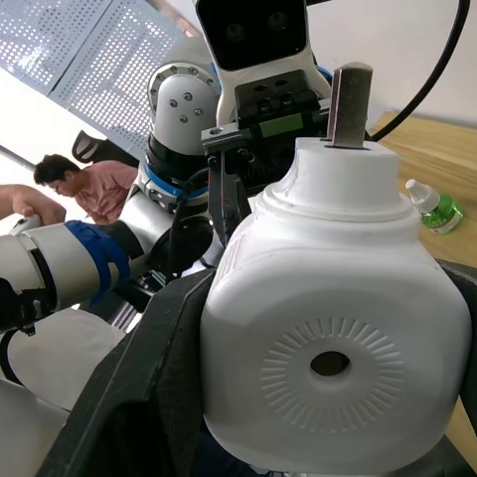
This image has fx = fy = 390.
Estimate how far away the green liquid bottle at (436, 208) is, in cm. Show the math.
Physical size ≈ 7.5 cm
Edge pixels: (408, 180), (454, 227)
Size in pixels = √((454 − 408)² + (227 − 180)²) = 66 px
Depth = focal length × physical size / size in pixels = 390 × 7.5 / 66 = 44.3 cm
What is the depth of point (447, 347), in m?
0.076
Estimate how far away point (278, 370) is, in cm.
7.8
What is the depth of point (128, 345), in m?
0.066
